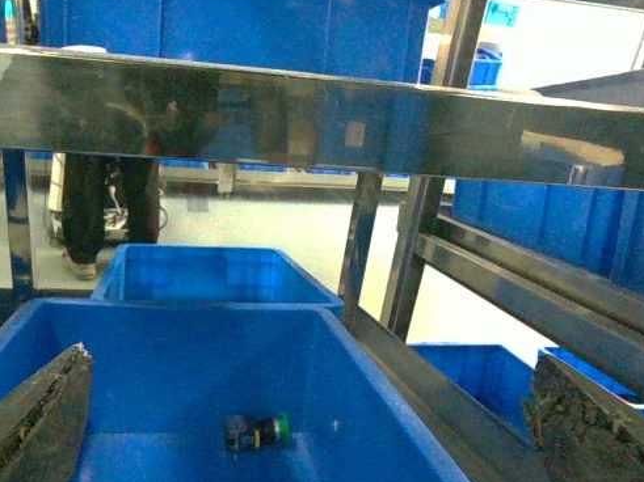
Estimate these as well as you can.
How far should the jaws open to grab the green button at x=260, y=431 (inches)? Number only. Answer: 1.5
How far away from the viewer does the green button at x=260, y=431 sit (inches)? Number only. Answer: 24.6
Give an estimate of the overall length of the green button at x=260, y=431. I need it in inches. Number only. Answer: 3.1
